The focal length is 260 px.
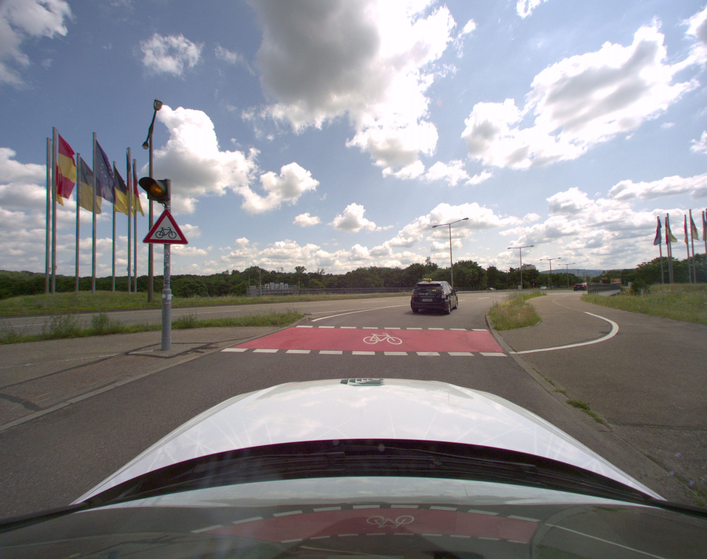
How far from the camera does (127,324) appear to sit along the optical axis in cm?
674

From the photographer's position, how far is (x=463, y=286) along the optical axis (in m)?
77.7

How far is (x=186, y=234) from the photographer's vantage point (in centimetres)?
587

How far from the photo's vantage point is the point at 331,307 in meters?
15.5

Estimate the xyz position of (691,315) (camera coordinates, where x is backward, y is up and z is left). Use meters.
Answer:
(-8.10, -1.13, -10.19)

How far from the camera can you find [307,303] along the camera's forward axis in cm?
1844

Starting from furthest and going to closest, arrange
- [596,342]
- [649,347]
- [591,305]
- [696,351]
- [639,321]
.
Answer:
[591,305] → [639,321] → [596,342] → [649,347] → [696,351]

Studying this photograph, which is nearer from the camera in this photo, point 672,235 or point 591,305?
point 591,305

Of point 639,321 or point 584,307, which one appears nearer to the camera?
point 639,321

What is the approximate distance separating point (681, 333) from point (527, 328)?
3190 millimetres

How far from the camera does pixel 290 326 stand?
8.67m

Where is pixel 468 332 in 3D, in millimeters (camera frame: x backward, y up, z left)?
(-8168, -1643, -3393)

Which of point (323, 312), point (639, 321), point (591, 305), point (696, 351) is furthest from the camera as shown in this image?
point (591, 305)

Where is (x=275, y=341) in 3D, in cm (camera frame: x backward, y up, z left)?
(-656, -156, 206)

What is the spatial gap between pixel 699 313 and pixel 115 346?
1579 cm

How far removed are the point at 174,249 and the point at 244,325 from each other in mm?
3380

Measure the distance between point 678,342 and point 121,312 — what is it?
783 inches

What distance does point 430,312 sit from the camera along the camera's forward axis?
13.0m

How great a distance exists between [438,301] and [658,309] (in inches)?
318

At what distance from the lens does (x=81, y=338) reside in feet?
19.9

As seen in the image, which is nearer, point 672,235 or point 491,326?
point 491,326

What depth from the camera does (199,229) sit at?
224 inches

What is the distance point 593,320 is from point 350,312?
909 centimetres
